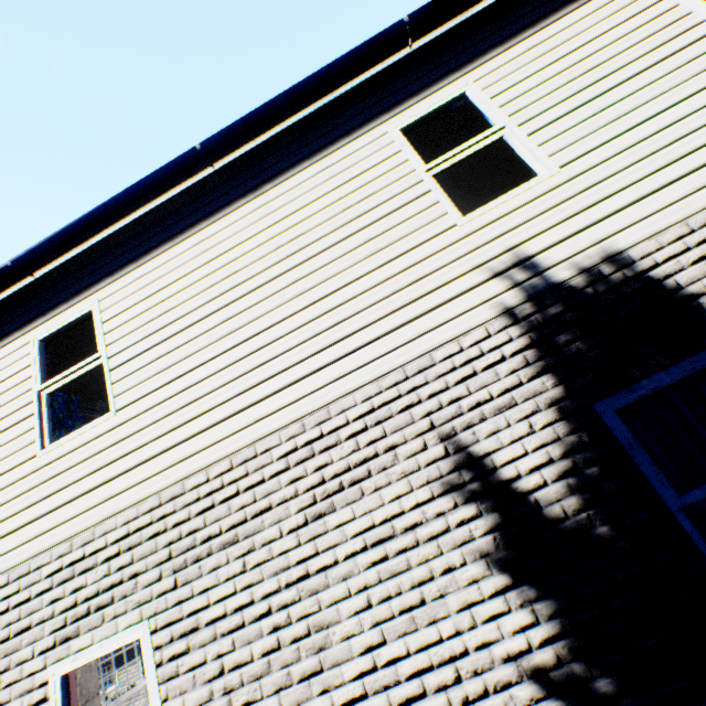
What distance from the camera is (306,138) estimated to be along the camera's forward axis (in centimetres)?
428

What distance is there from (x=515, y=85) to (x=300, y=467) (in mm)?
4433

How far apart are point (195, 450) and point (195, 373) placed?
779 millimetres

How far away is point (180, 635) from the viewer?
2.87 meters

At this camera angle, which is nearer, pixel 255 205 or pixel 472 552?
pixel 472 552

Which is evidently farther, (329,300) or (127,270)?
(127,270)

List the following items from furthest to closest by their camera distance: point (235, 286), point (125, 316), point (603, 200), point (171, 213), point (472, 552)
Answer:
point (171, 213) > point (125, 316) > point (235, 286) > point (603, 200) > point (472, 552)

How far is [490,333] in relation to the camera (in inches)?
118

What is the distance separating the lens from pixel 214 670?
107 inches

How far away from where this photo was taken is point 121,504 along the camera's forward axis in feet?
11.1

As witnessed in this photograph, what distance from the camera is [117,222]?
4.34m

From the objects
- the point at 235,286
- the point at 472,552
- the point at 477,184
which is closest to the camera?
the point at 472,552

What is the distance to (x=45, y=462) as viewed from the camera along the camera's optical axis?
3771 millimetres

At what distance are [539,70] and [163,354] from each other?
5.00 m

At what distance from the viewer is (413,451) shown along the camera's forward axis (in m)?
2.85

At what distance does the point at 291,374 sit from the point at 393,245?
5.29ft

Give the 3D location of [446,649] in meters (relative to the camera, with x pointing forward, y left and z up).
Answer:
(2.40, -0.63, -2.02)

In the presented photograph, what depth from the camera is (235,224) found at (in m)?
4.14

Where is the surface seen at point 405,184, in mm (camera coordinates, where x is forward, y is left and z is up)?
(3691, -548, 1759)

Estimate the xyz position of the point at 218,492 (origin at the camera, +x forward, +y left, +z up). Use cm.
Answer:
(317, 120, -125)

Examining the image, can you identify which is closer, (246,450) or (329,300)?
(246,450)

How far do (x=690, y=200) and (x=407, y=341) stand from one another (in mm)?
2573

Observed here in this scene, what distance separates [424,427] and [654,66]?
408 centimetres
